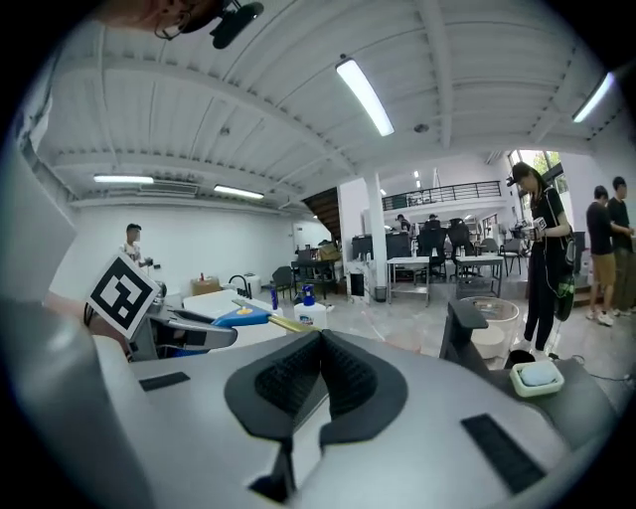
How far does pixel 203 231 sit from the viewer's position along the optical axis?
12.723ft

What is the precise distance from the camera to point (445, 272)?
2.764 m

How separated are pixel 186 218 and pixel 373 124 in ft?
16.884

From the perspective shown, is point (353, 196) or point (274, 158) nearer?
point (274, 158)

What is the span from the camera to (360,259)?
3267 mm

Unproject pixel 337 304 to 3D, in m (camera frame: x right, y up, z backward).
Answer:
(0.375, -1.046, -3.120)

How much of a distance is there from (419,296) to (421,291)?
50.2cm

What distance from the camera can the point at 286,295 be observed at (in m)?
4.058

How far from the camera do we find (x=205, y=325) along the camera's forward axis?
160 mm

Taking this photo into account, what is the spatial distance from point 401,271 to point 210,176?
16.397 feet

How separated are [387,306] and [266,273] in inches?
170.98

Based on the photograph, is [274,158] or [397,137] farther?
[274,158]

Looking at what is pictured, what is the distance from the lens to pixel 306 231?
6.237 meters

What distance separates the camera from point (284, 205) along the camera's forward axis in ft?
15.774

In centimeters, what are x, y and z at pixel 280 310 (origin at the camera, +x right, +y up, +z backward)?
(-37.8, -53.0, -138.3)

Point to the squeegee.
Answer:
(238,316)

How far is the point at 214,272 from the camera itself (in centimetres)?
409.4
